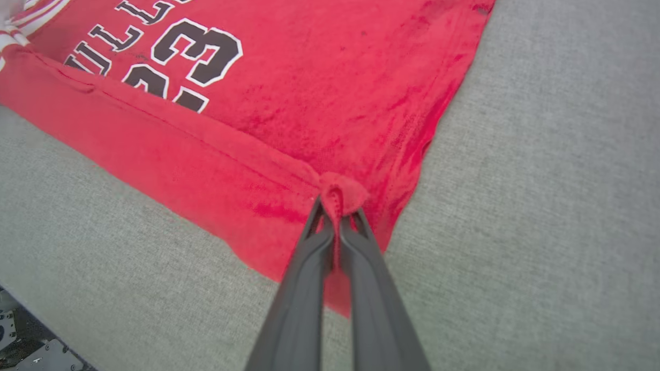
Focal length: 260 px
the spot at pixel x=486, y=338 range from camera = 0.123 meters
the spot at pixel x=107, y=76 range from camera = 0.196 meters
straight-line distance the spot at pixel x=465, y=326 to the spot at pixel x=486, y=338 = 0.011 meters
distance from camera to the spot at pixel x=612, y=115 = 0.149 meters
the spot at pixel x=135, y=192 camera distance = 0.170 meters
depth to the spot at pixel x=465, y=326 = 0.126 meters
